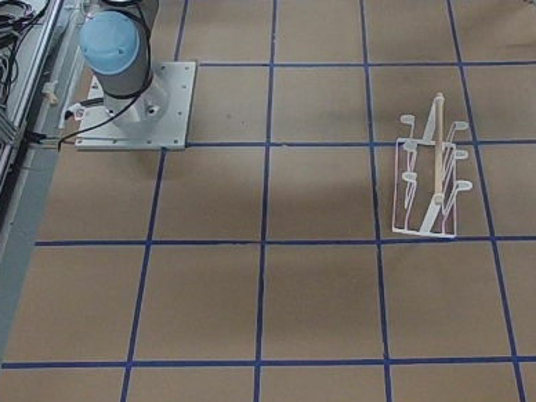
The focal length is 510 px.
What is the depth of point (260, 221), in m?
1.085
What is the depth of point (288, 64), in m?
1.300
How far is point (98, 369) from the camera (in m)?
0.941
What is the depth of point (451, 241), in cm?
105.8
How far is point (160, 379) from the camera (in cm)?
93.1
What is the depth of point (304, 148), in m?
1.175
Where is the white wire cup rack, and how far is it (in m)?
(426, 187), 1.118 m
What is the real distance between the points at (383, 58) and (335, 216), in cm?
45.8
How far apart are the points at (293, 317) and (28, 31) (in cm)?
198.2
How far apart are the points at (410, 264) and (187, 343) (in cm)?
46.1
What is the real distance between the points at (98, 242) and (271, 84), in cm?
53.8
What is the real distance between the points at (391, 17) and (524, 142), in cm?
49.2
